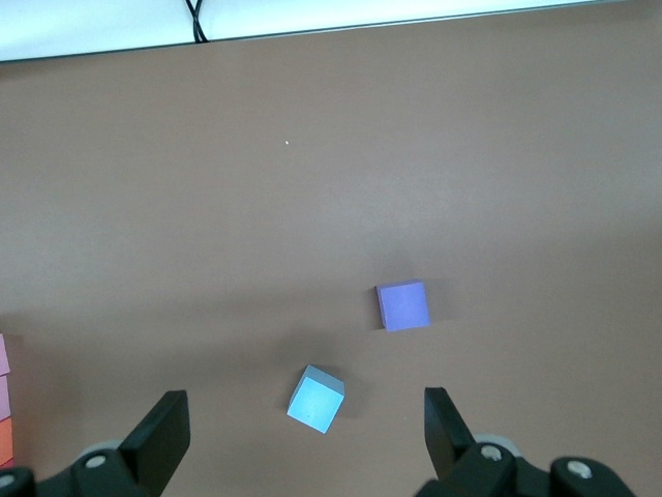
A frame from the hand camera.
(1) Estimate the camera's range to point (300, 16). Tell me briefly.
Solution: The camera is separated from point (300, 16) by 59.7 centimeters.
(2) Estimate the camera's range to point (283, 388). Tell me briefly.
Solution: The camera is separated from point (283, 388) by 60.6 centimeters.
(3) Estimate the camera's range to point (247, 169). Tell me briefly.
Solution: The camera is separated from point (247, 169) by 60.4 centimeters.
(4) Estimate the camera's range to point (550, 74). Tell me briefly.
Solution: The camera is separated from point (550, 74) by 60.1 centimeters.
(5) Estimate the camera's range to point (52, 188). Tell me briefly.
Solution: The camera is separated from point (52, 188) by 60.5 centimeters.
(6) Estimate the camera's range to point (0, 324). Tell me briefly.
Solution: The camera is separated from point (0, 324) by 60.6 centimeters.
(7) Depth estimate for point (91, 20), please. Tell me briefly.
Solution: Measured from the camera, point (91, 20) is 59.4 centimeters away.
(8) How far do you reckon point (247, 169) is from point (0, 324)? Tell me briefly.
Solution: distance from point (247, 169) to point (0, 324) is roughly 44.7 centimeters
